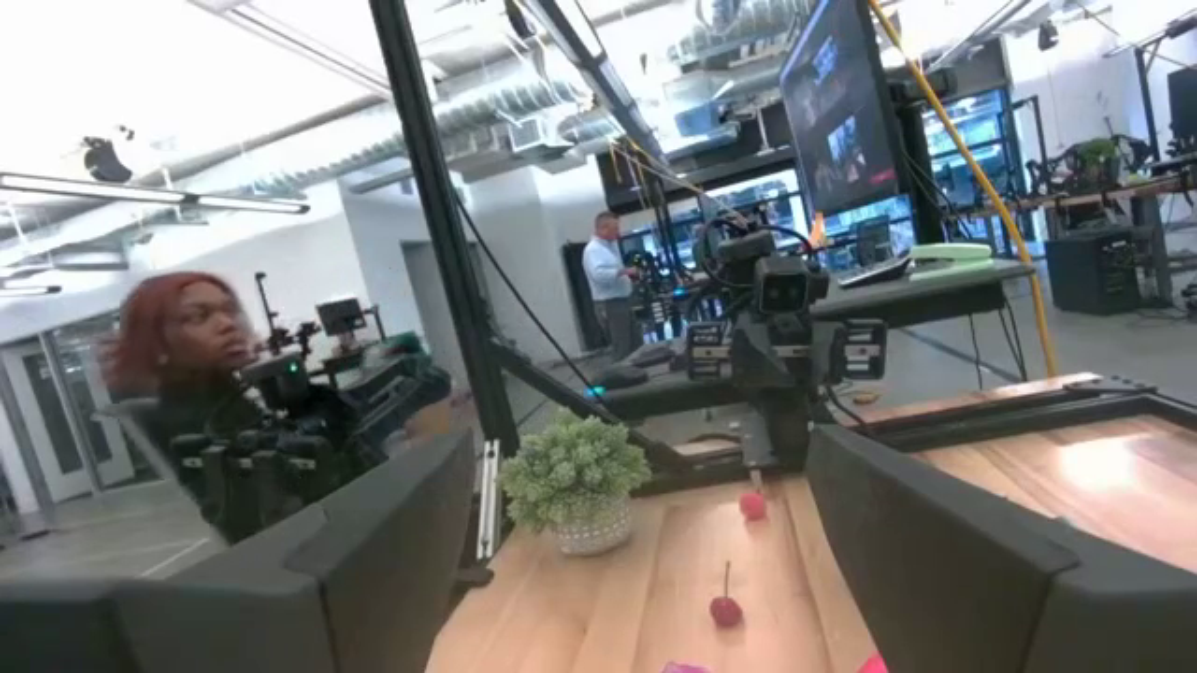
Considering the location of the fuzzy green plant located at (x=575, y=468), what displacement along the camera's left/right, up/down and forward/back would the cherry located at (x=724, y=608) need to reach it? Left by 122 millimeters, up by 86 millimeters, forward by 120 millimeters.
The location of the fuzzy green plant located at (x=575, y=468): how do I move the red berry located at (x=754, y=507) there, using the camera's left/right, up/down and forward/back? Left by 187 millimeters, up by 50 millimeters, back by 39 millimeters.
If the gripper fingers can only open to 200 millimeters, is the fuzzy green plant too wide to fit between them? Nope.
